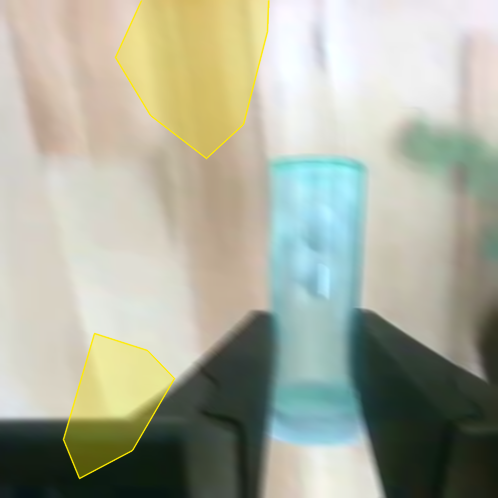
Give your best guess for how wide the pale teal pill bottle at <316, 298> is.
1.9 centimeters.

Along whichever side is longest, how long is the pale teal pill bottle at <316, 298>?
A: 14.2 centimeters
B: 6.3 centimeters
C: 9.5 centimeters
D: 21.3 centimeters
B

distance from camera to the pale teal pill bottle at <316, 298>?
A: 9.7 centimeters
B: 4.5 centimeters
A

